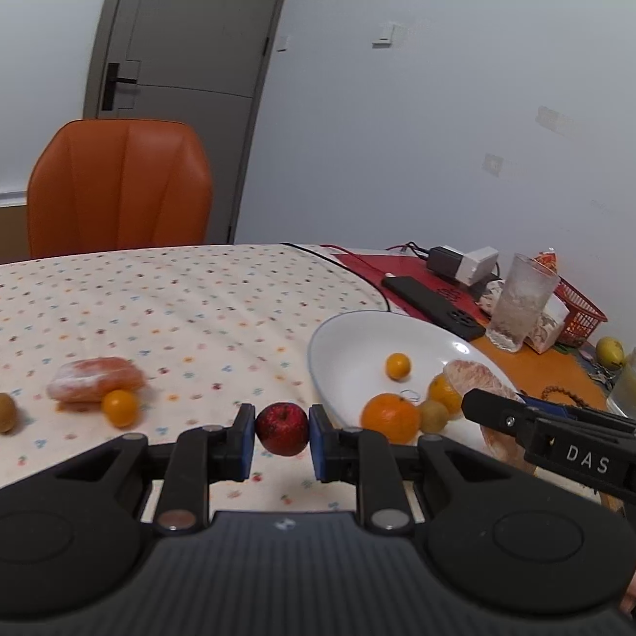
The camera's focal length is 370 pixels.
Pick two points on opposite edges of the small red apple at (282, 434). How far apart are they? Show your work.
Real span ≈ 2.2 cm
Edges: (282, 402), (282, 456)
Span in pixels = 456 - 402 = 54 px
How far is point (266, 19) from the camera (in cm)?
138.2
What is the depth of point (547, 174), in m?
0.622
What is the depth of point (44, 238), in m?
0.721
